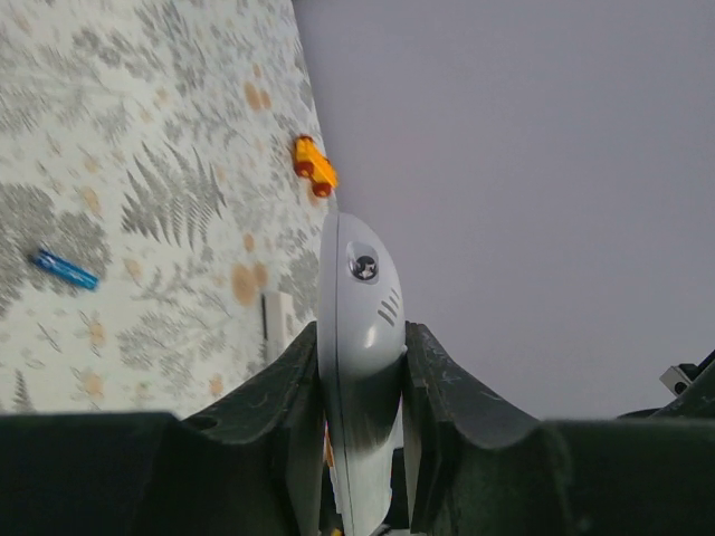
Please tell me the depth of the surface at x=663, y=40 as seen from the camera. Use centimetres. No need to be exact. Say it as you would aloud. seventy-one centimetres
Now find how far the surface at x=283, y=248 is from the surface at x=418, y=214. Use centimetres. No need to be exact. Say it as you would aloud. thirty-one centimetres
Which is closer to where the photo was taken from, the surface at x=368, y=172 or the surface at x=283, y=248? the surface at x=283, y=248
Tell me the distance from the camera to the surface at x=418, y=355. Use centimetres. No need to be exact. Say it as you would aloud. eleven centimetres
